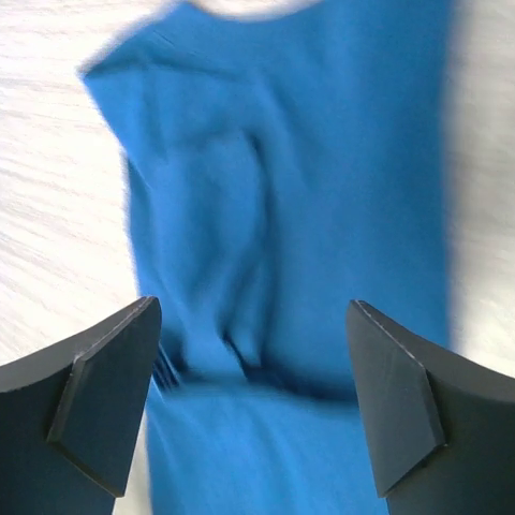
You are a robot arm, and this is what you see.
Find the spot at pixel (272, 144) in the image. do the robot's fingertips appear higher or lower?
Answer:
lower
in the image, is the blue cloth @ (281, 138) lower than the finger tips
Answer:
no
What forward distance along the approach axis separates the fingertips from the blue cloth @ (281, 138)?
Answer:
10.9 cm
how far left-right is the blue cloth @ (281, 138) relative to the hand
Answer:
right: 1.5 cm
